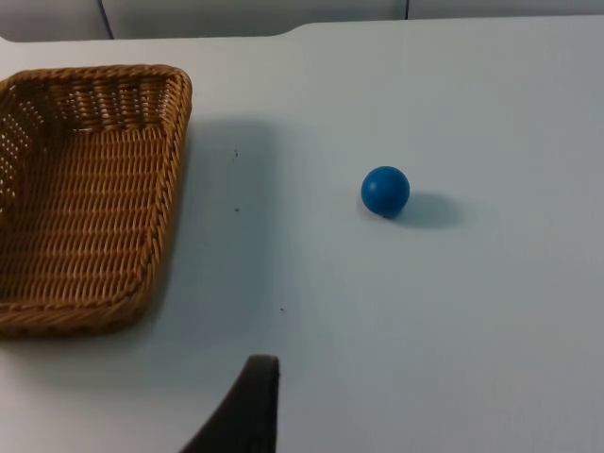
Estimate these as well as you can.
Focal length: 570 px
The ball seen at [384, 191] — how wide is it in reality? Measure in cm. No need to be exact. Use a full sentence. The real-world width of the ball seen at [384, 191] is close to 4cm.
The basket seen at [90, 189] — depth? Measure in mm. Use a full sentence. The distance from the camera to the basket seen at [90, 189] is 545mm.
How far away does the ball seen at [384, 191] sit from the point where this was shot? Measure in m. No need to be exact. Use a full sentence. The distance from the camera to the ball seen at [384, 191] is 0.50m.
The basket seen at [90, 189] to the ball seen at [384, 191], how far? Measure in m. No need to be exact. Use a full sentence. A straight line from the basket seen at [90, 189] to the ball seen at [384, 191] would be 0.28m long.
